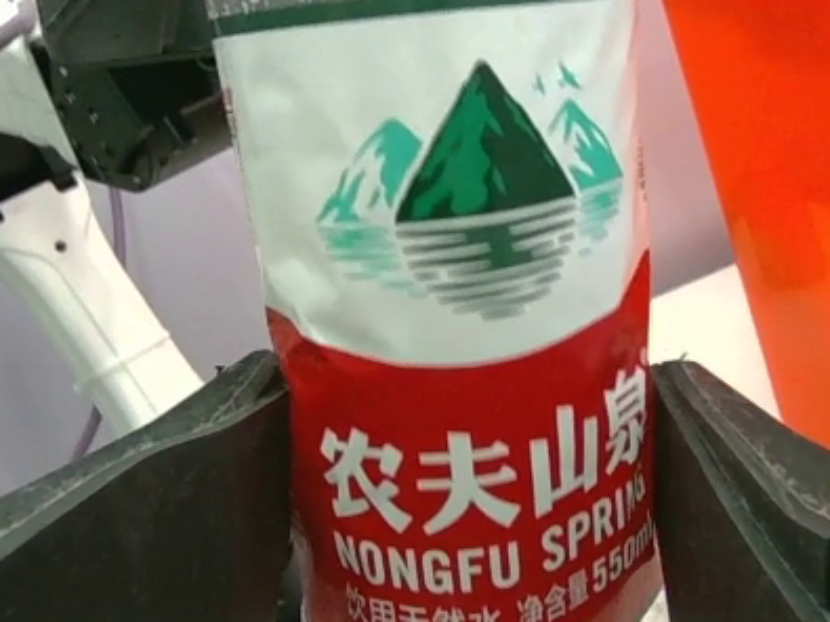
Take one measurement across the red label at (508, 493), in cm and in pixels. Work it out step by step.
Actual span ≈ 4.8 cm
Opposite edges: (300, 520), (650, 475)
Apparent span = sqrt((650 - 300)^2 + (520 - 475)^2) = 353 px
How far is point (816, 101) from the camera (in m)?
0.455
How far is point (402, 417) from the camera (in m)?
0.111
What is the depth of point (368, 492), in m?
0.115
